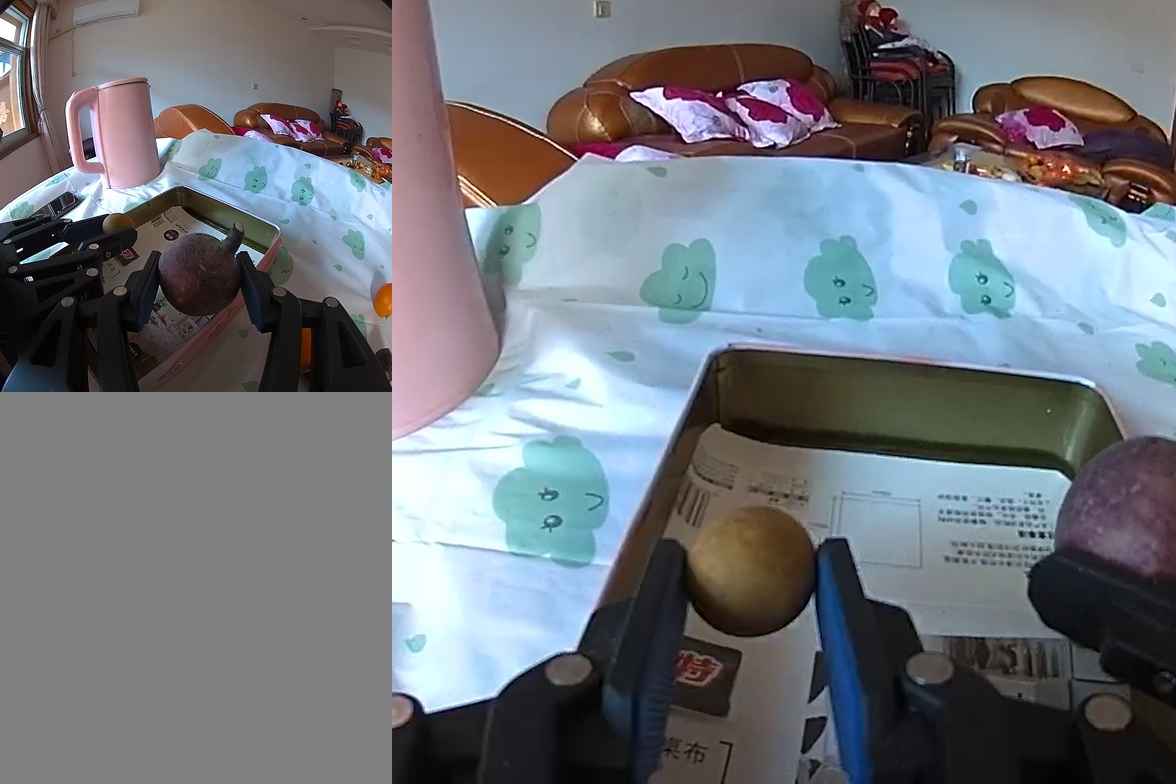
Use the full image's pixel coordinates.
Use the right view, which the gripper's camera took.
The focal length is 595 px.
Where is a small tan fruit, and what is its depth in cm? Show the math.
Pixel: (749, 567)
Edges: (749, 506), (754, 637)
Span in pixels = √((754 - 749)² + (637 - 506)²) = 131 px
True span ≈ 2.5 cm
Distance = focal length · true span / span in pixels = 595 · 2.5 / 131 = 11.4 cm
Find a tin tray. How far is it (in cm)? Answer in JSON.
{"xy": [1019, 412], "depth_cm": 21.0}
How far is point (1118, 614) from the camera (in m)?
0.086
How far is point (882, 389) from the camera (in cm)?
21.6
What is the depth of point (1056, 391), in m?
0.199
